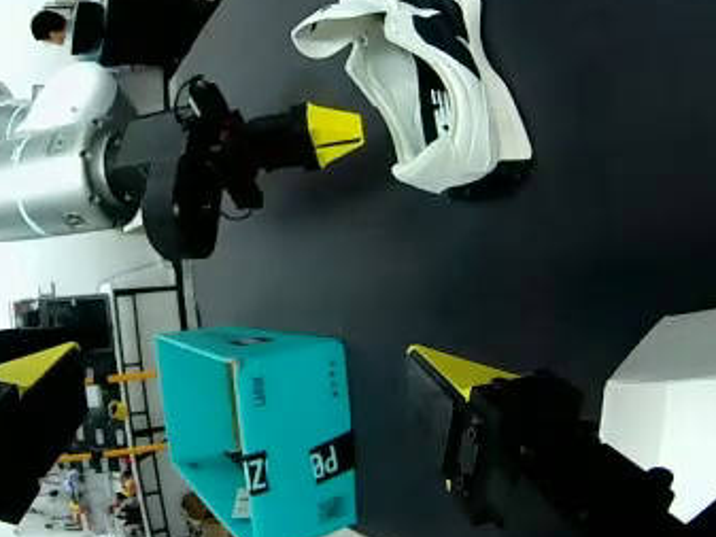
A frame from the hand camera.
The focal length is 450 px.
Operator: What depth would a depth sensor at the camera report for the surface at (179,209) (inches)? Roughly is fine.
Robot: 10 inches
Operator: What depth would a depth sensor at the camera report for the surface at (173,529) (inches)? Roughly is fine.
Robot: 125 inches
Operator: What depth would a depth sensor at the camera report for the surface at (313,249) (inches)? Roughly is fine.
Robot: 25 inches
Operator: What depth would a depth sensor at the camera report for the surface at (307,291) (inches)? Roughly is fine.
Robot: 26 inches
